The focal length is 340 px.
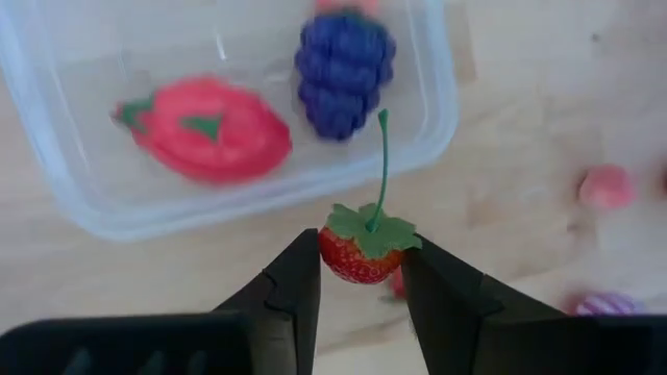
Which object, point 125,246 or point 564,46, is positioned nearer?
point 125,246

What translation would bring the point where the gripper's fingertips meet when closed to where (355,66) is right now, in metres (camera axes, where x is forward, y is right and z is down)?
(0.047, -0.001, -0.077)

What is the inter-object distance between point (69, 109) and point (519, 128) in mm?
264

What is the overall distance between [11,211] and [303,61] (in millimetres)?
168

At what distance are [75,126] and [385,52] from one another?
162 millimetres

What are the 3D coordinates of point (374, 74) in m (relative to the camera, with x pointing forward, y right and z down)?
(0.158, 0.018, -0.054)

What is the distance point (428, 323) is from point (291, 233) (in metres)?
0.128

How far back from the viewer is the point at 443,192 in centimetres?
21.7

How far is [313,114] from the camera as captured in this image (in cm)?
17.0

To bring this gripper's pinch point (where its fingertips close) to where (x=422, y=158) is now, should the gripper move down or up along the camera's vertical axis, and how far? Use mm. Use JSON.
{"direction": "up", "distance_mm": 34}

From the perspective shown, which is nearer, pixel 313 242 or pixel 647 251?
pixel 313 242

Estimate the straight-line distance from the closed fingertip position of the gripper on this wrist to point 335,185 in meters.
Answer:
0.095

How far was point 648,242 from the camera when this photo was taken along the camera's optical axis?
0.254 m

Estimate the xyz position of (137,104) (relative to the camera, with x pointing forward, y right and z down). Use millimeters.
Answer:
(138, -82, -35)

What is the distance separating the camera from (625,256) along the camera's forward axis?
25.1 cm

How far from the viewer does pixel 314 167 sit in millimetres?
198

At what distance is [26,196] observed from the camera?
17.2cm

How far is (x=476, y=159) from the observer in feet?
0.718

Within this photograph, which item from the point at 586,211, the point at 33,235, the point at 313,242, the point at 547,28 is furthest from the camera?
the point at 586,211

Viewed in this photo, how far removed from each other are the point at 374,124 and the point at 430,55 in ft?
0.184

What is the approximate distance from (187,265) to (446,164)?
6.61 inches

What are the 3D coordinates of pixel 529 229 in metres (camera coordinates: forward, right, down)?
(0.232, 0.134, 0.027)

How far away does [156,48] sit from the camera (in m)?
0.175

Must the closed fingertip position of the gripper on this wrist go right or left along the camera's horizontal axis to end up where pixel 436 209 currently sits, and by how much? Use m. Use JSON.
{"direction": "right", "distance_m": 0.054}

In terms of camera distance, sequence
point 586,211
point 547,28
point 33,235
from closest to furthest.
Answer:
point 33,235 → point 547,28 → point 586,211

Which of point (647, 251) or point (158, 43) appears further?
point (647, 251)

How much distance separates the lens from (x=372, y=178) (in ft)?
0.671
